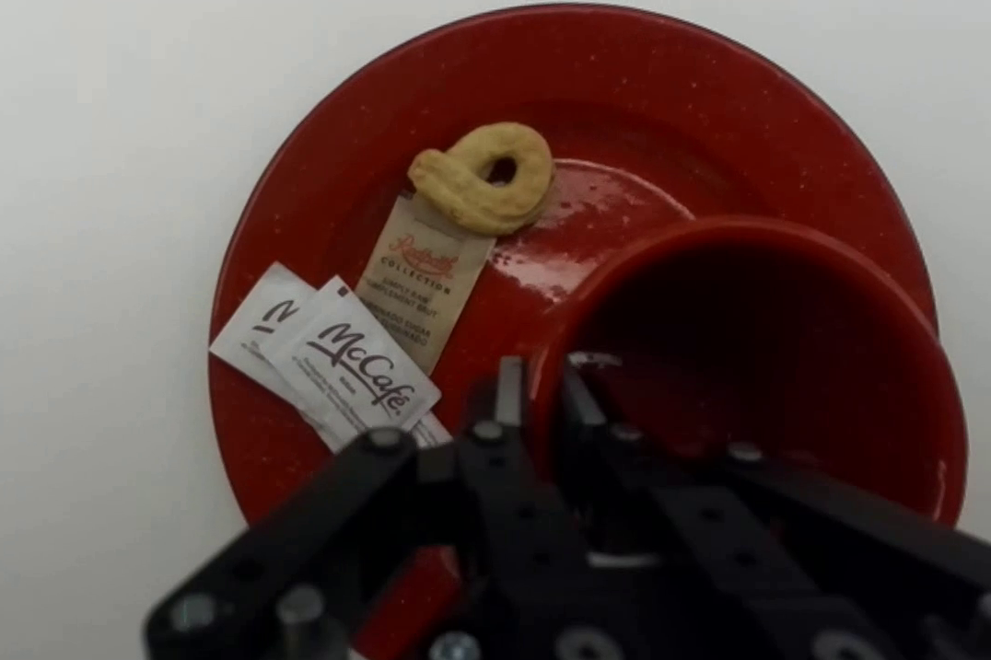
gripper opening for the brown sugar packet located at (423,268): 41 millimetres
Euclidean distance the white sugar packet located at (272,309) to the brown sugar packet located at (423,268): 61 millimetres
